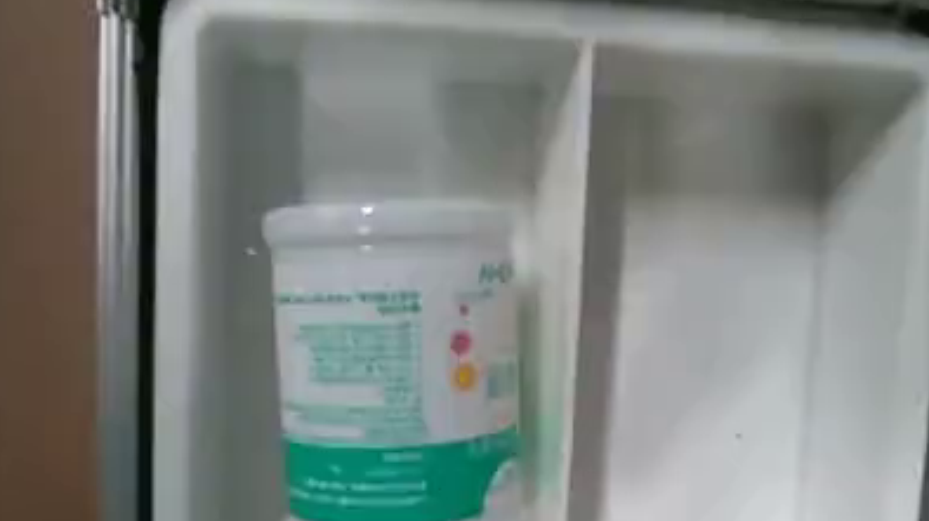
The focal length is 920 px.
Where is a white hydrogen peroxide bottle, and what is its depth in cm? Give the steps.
Position in the image: (394, 291)
Endpoints: (289, 485), (517, 469)
Size in pixels = √((517 - 289)² + (485 - 469)²) = 229 px
Actual size ≈ 3.9 cm
Distance = focal length × actual size / size in pixels = 920 × 3.9 / 229 = 15.7 cm
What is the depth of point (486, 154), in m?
0.18
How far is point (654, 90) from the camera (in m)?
0.18
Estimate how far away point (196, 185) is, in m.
0.15
